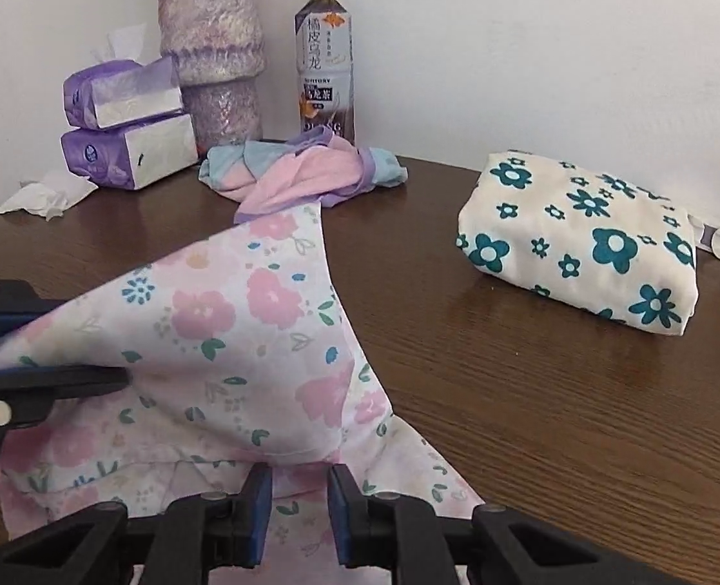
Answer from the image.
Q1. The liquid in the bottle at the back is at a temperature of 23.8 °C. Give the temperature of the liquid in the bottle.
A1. 23.8 °C

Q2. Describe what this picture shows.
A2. Black robot grippers handle a pink floral cloth on a dark wooden table, with other fabrics, tissue packs and a bottle further back.

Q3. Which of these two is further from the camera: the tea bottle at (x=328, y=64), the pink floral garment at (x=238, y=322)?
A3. The tea bottle.

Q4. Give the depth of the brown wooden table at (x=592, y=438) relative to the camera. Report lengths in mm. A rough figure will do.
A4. About 204 millimeters.

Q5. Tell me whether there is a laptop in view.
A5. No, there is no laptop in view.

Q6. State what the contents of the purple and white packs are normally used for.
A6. Wiping hands, faces or small spills

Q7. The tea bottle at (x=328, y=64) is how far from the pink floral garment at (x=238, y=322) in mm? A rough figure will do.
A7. About 440 millimeters.

